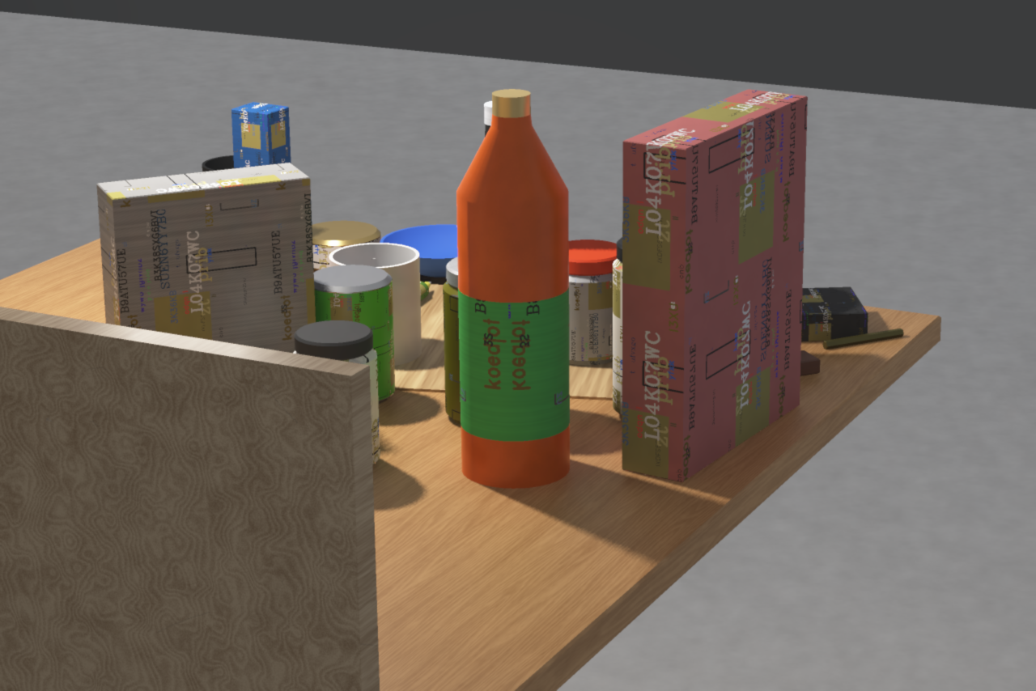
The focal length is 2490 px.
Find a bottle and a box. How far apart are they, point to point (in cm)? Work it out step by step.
Bottle: pixel (513, 306), depth: about 193.2 cm
Box: pixel (711, 280), depth: about 197.4 cm
Gap in the image plane: about 15.9 cm
Depth gap = 197.4 - 193.2 = 4.2 cm
Distance = sqrt(gap in the image plane^2 + depth gap^2) = sqrt(15.9^2 + 4.2^2) = 16.4 cm
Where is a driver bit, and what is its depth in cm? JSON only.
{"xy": [863, 338], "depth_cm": 231.4}
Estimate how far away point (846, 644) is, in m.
3.564
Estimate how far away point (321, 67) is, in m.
7.380
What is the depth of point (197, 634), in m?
1.467
